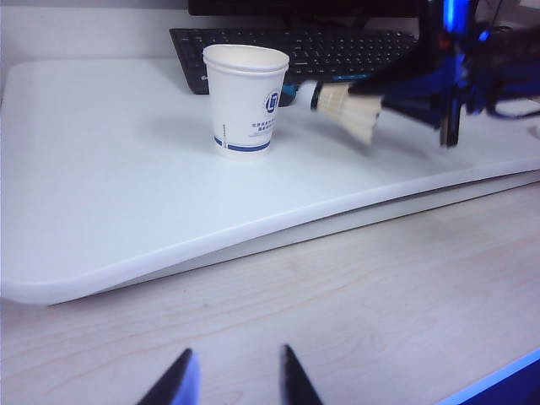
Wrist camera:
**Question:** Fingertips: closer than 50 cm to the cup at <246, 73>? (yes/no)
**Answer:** Yes.

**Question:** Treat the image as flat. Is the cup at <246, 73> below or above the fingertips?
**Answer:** Above.

